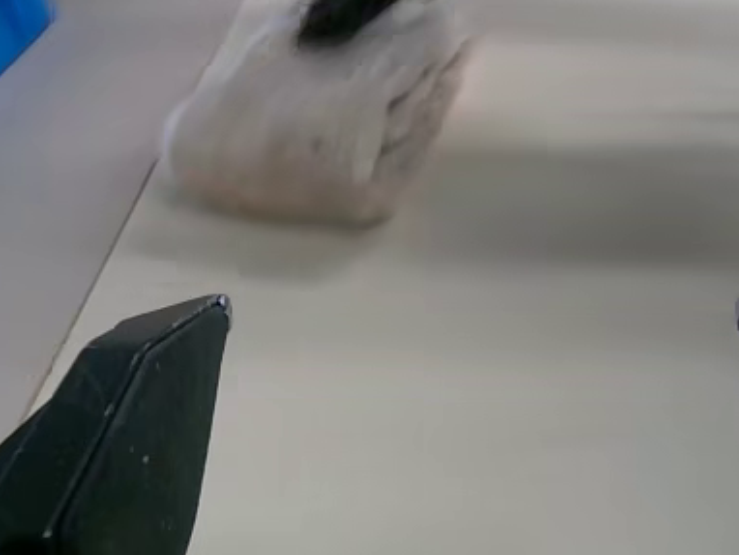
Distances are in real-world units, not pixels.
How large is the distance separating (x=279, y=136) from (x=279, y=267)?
2.33 inches

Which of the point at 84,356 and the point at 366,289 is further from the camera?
the point at 366,289

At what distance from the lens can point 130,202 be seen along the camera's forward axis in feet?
1.296

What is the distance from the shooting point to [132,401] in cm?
7.1

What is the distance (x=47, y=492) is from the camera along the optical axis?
6.2cm

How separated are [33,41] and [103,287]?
0.941 feet

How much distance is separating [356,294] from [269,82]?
120 millimetres

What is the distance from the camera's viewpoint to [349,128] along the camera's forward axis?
1.103ft

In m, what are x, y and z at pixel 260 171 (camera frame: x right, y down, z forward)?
(-0.049, -0.048, 0.350)

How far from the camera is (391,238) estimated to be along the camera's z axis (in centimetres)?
33.4

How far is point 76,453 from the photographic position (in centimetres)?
6.5

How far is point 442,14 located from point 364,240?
0.474ft

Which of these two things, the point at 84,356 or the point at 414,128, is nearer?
the point at 84,356

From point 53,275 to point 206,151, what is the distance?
92 millimetres

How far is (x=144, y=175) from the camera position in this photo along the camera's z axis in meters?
0.409

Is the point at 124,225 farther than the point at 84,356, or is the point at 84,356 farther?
the point at 124,225

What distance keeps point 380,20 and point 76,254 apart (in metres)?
0.187

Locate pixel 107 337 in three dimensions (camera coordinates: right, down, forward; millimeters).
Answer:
(-27, 6, 81)

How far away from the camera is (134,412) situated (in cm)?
7.1

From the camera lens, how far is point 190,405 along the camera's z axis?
8.8 cm

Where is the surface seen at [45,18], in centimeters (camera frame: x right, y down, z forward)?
(-22.9, -18.4, 55.5)
